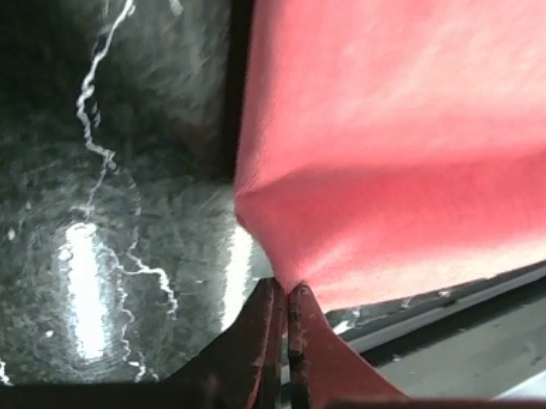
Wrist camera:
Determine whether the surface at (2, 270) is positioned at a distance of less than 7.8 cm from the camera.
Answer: No.
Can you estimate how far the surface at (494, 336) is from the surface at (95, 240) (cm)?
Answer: 28 cm.
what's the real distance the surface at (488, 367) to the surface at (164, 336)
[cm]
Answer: 28 cm.
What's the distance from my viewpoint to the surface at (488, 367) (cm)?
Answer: 38 cm.
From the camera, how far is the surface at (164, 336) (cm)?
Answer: 19 cm.
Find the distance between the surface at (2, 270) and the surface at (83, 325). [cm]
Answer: 3 cm.
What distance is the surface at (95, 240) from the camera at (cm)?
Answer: 15 cm.
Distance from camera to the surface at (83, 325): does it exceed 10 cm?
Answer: Yes.
